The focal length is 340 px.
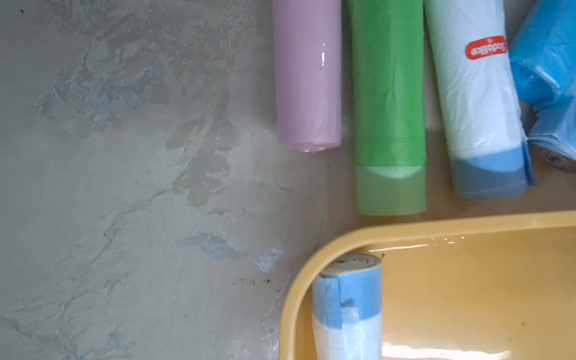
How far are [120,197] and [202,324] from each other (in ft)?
0.32

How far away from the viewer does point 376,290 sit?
198 millimetres

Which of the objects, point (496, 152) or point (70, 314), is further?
point (70, 314)

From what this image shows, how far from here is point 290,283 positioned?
0.24m

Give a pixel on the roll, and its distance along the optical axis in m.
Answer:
(349, 348), 0.193 m

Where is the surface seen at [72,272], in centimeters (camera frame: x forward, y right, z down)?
(25.7, -14.3, 6.0)

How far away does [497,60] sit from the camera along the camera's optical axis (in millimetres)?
184

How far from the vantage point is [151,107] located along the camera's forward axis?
0.25 metres

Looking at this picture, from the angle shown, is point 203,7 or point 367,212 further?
point 203,7

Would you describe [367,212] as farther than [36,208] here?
No

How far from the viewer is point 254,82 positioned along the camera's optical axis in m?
0.24

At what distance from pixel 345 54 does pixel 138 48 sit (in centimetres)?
13.6

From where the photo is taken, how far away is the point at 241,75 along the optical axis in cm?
24.1

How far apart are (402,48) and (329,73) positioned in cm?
4.5

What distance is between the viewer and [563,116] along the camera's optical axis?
0.613 ft

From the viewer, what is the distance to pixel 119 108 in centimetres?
24.9

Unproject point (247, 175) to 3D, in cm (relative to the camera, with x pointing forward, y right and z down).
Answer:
(24.3, -2.6, -0.3)

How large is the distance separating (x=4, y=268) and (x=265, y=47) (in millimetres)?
223
